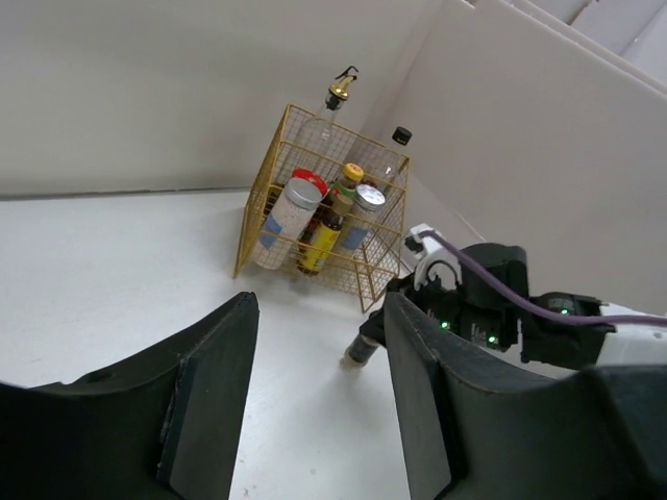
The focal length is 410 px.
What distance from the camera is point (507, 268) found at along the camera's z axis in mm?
422

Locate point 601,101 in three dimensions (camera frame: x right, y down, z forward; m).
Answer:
(0.454, -0.264, 0.690)

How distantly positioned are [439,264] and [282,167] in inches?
13.62

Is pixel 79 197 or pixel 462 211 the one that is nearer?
pixel 79 197

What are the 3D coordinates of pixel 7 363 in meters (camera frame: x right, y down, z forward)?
(-0.355, 0.116, 0.435)

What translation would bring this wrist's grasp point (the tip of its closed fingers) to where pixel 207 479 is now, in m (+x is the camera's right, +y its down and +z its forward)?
(-0.024, 0.035, -0.057)

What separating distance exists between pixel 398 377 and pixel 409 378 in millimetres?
17

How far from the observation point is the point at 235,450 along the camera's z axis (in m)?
0.117

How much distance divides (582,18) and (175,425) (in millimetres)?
1539

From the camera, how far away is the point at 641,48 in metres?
1.310

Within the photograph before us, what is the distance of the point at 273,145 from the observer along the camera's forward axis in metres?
0.706

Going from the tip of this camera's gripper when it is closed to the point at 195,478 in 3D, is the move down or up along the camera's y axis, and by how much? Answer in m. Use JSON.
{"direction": "down", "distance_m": 0.030}

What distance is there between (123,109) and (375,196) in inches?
16.56

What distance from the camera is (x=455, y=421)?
0.064 metres

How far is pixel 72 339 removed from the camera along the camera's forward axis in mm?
485

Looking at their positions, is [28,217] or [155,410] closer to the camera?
[155,410]

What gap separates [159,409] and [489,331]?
0.425 meters

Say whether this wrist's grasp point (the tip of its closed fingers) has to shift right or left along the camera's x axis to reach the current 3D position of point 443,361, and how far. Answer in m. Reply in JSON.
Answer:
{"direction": "right", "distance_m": 0.027}

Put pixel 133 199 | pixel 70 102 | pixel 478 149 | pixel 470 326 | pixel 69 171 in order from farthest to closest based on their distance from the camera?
pixel 478 149 > pixel 133 199 > pixel 69 171 > pixel 70 102 > pixel 470 326

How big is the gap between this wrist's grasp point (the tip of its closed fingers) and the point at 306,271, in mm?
575

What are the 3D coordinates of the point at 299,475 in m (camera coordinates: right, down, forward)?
(-0.045, 0.269, 0.496)

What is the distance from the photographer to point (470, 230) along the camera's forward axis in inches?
35.82

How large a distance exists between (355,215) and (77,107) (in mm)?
445

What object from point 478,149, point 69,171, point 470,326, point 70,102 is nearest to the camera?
point 470,326

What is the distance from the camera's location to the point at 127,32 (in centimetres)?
54.3

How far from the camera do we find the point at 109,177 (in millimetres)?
679
